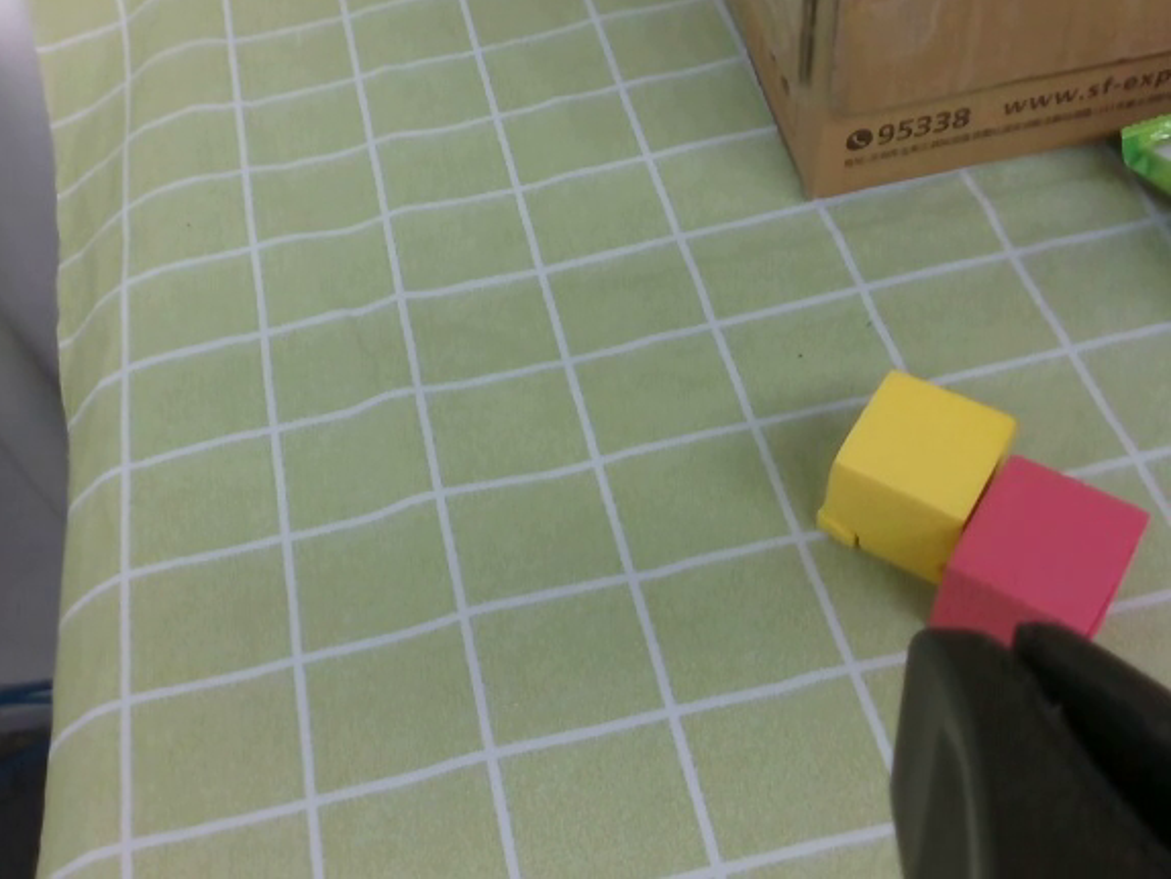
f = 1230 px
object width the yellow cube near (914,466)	3 cm.
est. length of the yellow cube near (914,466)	5 cm.
